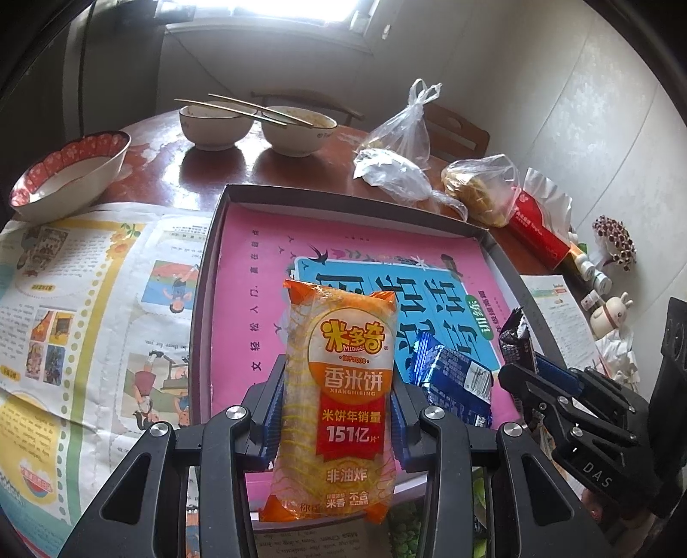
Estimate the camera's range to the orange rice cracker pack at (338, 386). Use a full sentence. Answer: The depth of the orange rice cracker pack at (338, 386) is 8.7 cm.
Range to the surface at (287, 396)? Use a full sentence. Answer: The image puts the surface at (287, 396) at a depth of 8.9 cm.
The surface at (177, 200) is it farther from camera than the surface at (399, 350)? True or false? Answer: true
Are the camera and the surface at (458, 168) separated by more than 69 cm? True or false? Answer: false
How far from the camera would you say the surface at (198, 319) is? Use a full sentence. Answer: The range from the camera to the surface at (198, 319) is 12.0 cm.
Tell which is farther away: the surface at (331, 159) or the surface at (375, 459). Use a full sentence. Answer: Out of the surface at (331, 159) and the surface at (375, 459), the one further from the camera is the surface at (331, 159).
